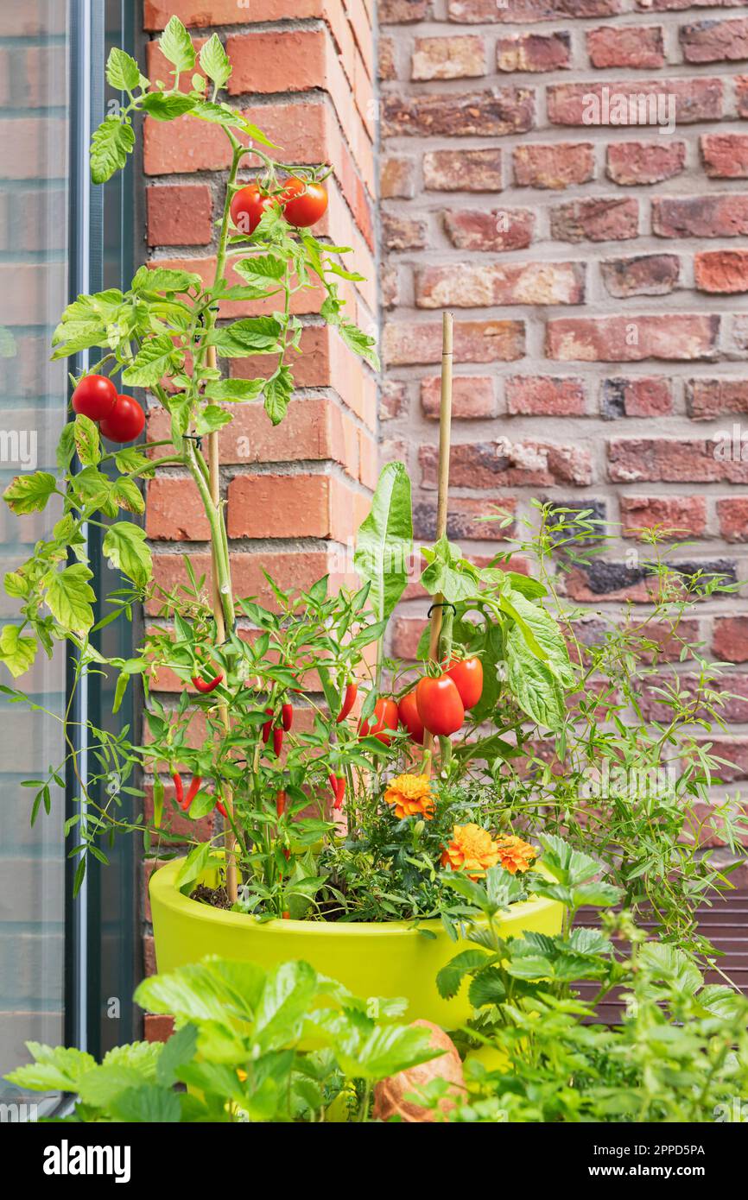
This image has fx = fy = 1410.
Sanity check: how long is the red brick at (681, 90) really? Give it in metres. It measures roughly 0.248 m.
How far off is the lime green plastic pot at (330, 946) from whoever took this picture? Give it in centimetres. 118.1 cm from the camera.
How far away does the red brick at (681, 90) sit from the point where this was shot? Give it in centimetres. It's roughly 199.9 cm from the lens.
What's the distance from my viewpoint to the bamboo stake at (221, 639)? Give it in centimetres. Approximately 127.5 cm.
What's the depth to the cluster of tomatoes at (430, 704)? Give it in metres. Estimated at 1.276 m.
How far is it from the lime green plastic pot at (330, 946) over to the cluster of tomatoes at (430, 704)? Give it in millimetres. Best guess: 235 mm.
